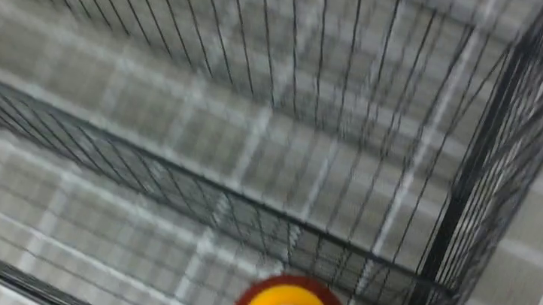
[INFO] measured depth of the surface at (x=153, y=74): 0.42 m.
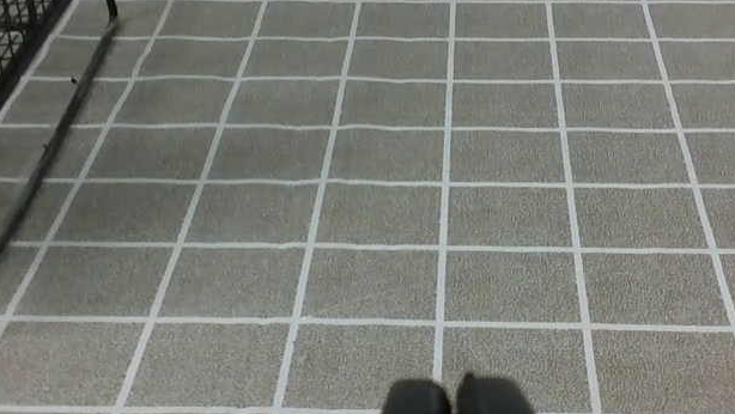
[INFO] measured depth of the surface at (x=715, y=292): 0.36 m.
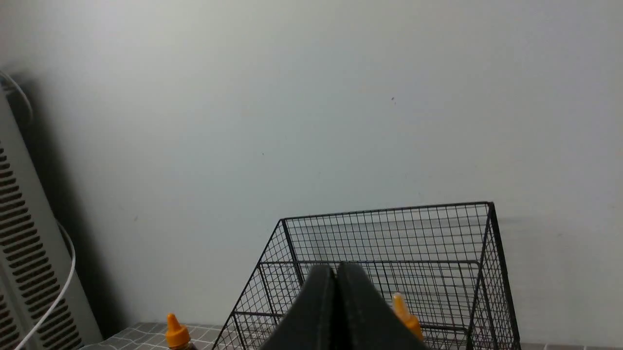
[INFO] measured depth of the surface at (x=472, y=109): 0.55 m.
